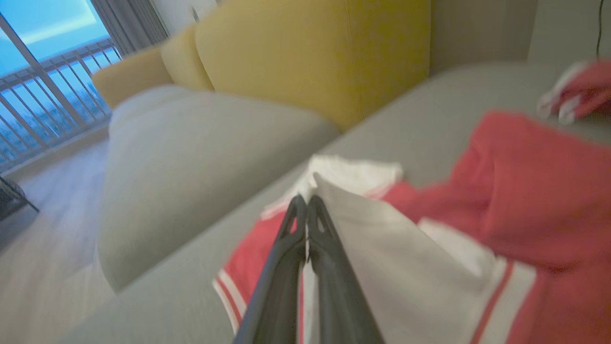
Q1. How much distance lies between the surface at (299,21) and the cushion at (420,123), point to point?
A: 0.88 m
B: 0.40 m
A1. B: 0.40 m

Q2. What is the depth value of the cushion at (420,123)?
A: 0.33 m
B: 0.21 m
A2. A: 0.33 m

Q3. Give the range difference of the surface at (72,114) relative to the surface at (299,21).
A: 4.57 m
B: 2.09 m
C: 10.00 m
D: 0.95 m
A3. B: 2.09 m

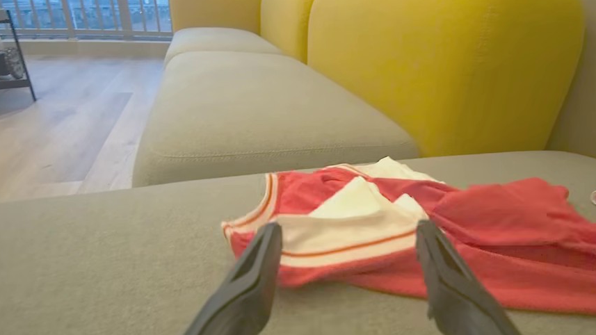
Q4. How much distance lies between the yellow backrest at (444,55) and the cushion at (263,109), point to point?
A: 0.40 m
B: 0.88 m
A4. A: 0.40 m

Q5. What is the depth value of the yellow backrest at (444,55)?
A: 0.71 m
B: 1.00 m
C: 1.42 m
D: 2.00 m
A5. A: 0.71 m

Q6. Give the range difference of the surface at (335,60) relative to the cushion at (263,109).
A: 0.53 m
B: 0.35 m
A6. A: 0.53 m

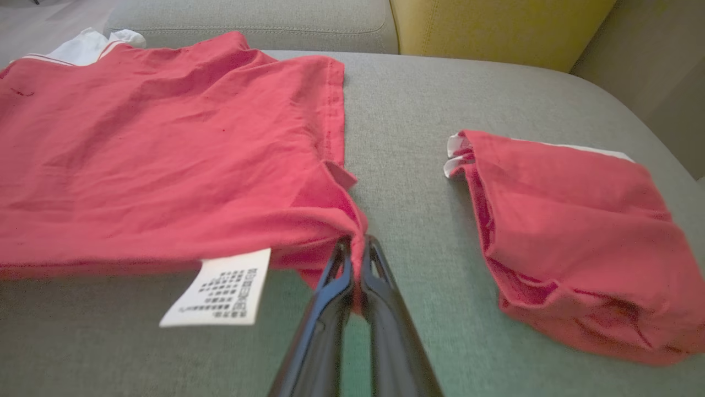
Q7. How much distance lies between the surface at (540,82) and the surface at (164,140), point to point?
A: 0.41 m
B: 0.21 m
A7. A: 0.41 m

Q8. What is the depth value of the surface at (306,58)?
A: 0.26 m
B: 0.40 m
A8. A: 0.26 m

